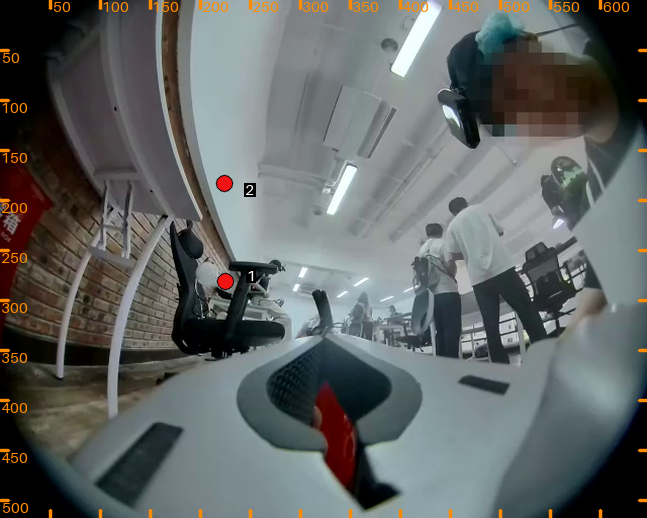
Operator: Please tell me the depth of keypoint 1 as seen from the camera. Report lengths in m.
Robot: 2.11
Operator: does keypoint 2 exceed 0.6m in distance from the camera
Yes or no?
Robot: Yes
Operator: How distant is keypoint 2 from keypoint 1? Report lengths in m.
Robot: 1.45
